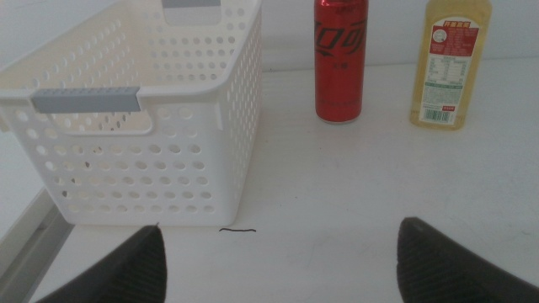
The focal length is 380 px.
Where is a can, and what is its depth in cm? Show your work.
Position in the image: (340, 62)
Edges: (315, 61), (364, 61)
Span in the image = 364 - 315 = 49 px
Actual span ≈ 5.3 cm
Distance from the camera = focal length * actual span / span in the image = 380 * 5.3 / 49 = 41.1 cm
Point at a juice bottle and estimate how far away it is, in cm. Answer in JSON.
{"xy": [445, 71], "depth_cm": 38.4}
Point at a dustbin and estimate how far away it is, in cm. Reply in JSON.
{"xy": [144, 160], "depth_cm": 29.1}
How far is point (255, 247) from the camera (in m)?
0.32
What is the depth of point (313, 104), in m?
0.52
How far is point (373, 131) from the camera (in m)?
0.45
